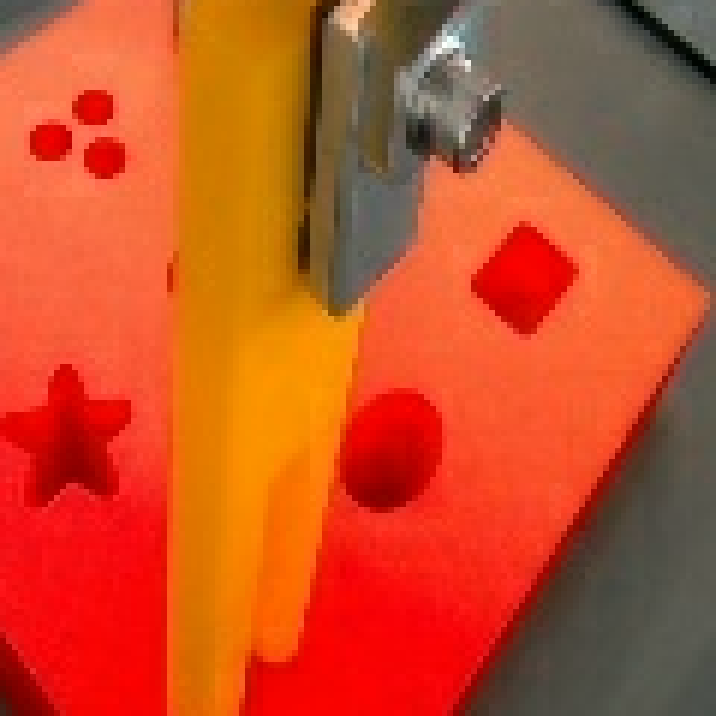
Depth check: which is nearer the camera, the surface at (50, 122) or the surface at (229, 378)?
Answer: the surface at (229, 378)
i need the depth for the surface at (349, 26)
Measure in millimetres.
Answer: about 116 millimetres
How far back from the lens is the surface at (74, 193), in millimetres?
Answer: about 305 millimetres
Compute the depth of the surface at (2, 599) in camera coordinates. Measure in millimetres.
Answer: about 234 millimetres
